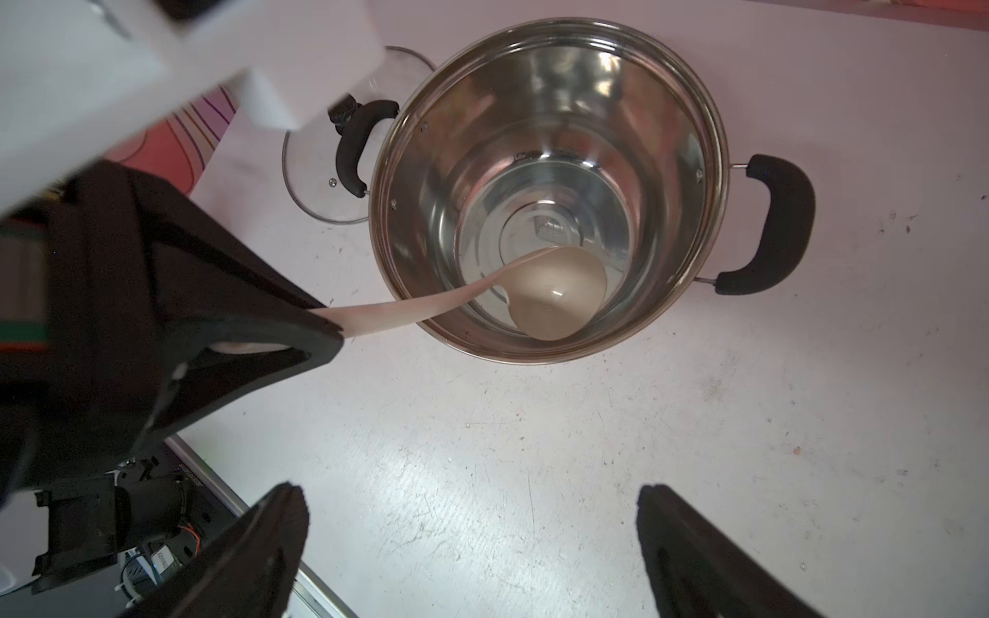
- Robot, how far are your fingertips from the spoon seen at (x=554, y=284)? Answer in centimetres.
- Approx. 23.1 cm
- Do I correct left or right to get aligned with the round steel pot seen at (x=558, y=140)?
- Right
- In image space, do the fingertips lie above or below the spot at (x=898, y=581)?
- Above
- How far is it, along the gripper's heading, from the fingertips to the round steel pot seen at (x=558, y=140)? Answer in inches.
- Approx. 13.0 in
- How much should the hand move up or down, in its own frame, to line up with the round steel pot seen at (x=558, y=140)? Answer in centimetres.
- Up by 7.3 cm
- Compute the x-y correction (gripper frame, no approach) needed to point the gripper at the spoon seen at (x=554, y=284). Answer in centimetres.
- Right by 6.5 cm; down by 3.1 cm
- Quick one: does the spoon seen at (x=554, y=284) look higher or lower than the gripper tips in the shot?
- Higher
